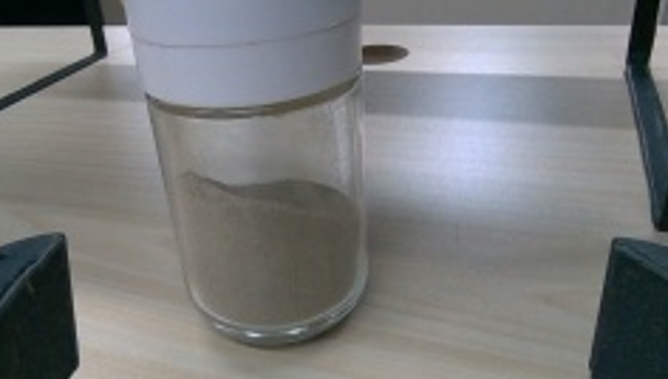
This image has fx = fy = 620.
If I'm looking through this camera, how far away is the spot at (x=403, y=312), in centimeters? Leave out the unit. 25.9
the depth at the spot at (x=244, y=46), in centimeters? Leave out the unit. 17.4
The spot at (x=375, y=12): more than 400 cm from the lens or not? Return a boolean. False
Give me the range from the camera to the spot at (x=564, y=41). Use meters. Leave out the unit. 0.567
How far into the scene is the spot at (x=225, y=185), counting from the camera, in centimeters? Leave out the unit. 19.9
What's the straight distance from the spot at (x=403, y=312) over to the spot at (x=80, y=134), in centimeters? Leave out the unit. 28.7
